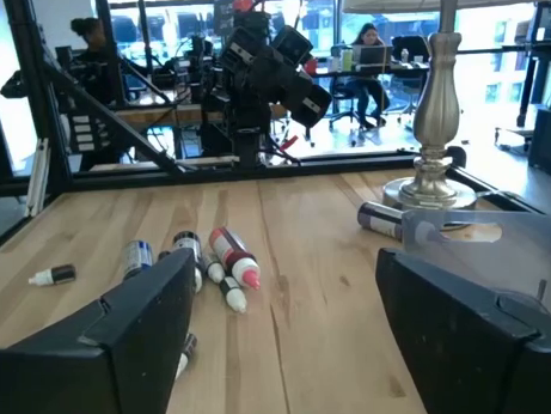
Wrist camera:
For the spot at pixel column 68, row 93 and the spot at pixel column 415, row 84, whose distance to the camera is larger? the spot at pixel column 415, row 84
From the camera's point of view, which is nearer: the spot at pixel column 251, row 163 or the spot at pixel column 534, row 294? the spot at pixel column 534, row 294
Please report the distance between the lens and the spot at pixel column 86, row 281. Give it in meters. roughly 0.433 meters
The spot at pixel column 86, row 281 to the spot at pixel column 68, row 93, how far (meters)? roughly 0.402 meters
